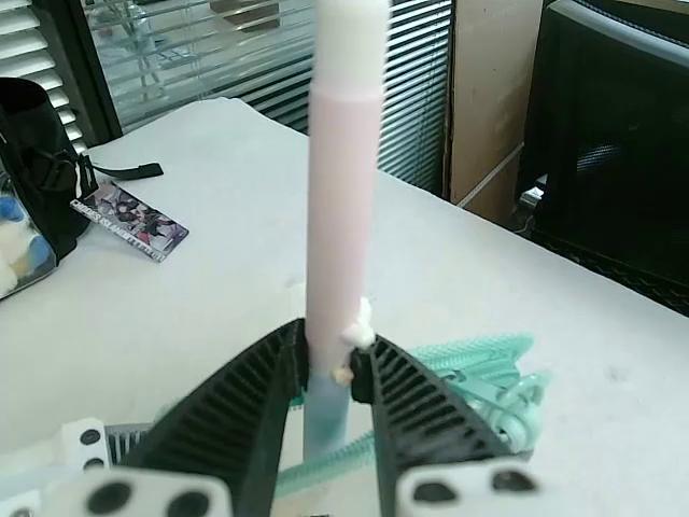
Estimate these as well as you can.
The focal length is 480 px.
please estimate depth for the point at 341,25 3.6 inches.
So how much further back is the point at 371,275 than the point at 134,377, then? 3.3 inches.
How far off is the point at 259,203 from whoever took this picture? 21.1 inches.
